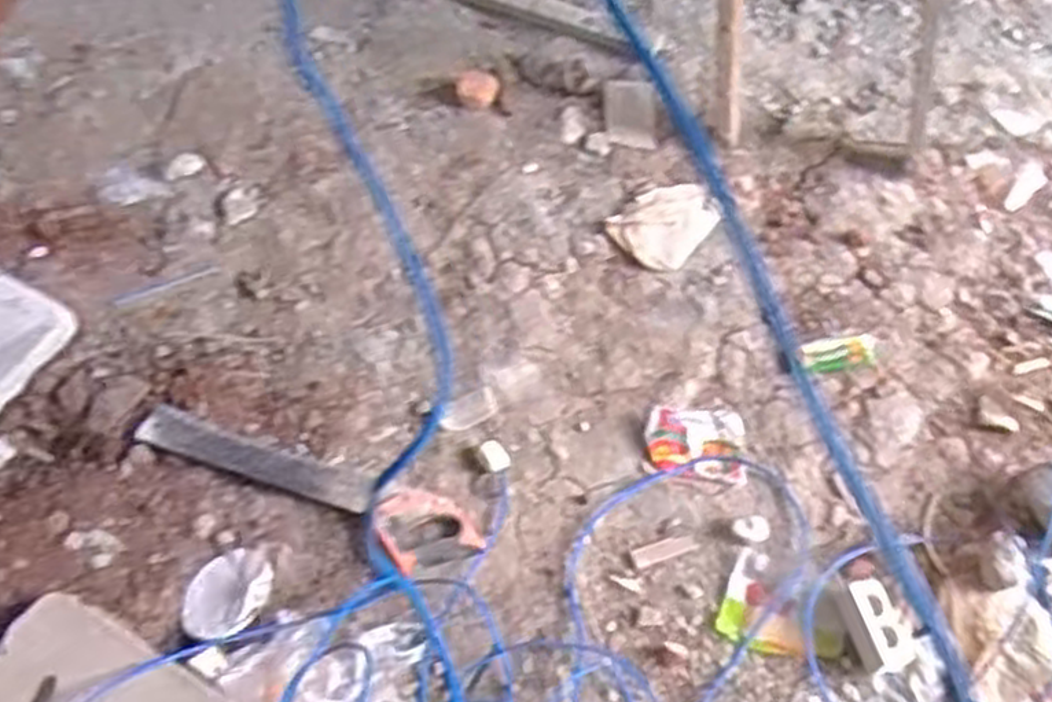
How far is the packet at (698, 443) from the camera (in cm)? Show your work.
Opposite edges: (644, 445), (744, 445)
Actual span ≈ 15.9 cm
Apparent span = 744 − 644 = 100 px
Focal length ≈ 1000 px
Depth = focal length × actual span ÷ apparent span = 1000 × 15.9 ÷ 100 = 159.0 cm
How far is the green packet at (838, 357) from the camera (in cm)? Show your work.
Opposite edges: (802, 360), (876, 346)
Actual span ≈ 12.7 cm
Apparent span = √((876 − 802)² + (360 − 346)²) = 75 px
Depth = focal length × actual span ÷ apparent span = 1000 × 12.7 ÷ 75 = 169.3 cm
